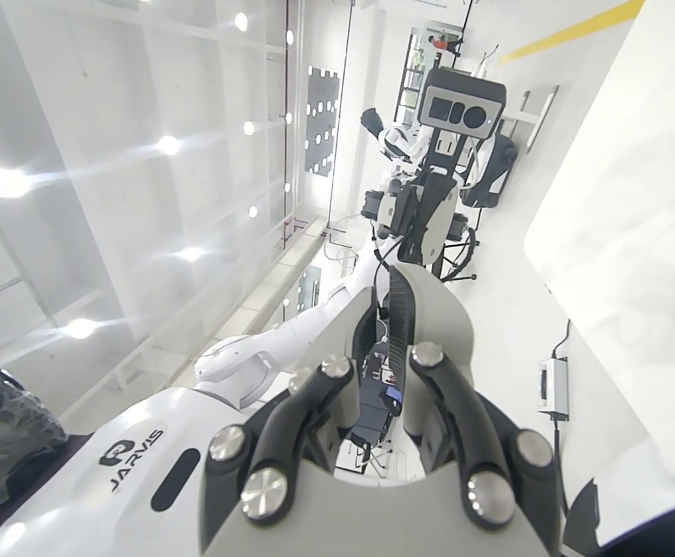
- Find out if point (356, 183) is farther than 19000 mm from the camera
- no
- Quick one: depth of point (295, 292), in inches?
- 331.7 in
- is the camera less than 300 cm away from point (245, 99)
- no
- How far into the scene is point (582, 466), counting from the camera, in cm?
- 102.3 cm
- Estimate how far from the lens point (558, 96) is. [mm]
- 2004 mm
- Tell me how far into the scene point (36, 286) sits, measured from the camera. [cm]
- 458.5 cm
